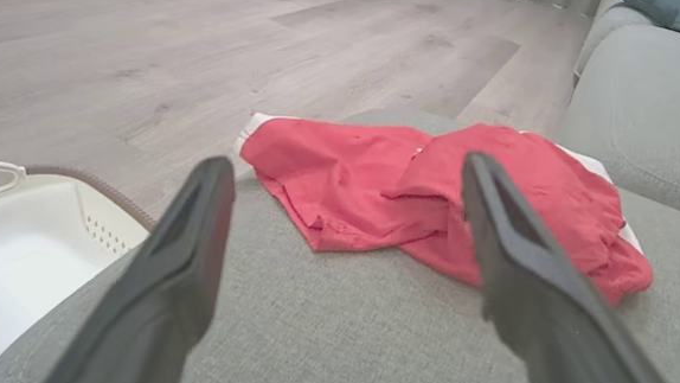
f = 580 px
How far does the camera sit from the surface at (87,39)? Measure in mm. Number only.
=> 1382
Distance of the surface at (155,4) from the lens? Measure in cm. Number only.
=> 172.9
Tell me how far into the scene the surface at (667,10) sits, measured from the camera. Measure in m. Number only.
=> 1.565
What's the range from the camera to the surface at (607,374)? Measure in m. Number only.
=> 0.065
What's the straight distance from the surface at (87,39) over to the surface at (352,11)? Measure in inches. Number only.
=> 44.6
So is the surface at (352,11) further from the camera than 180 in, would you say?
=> No.
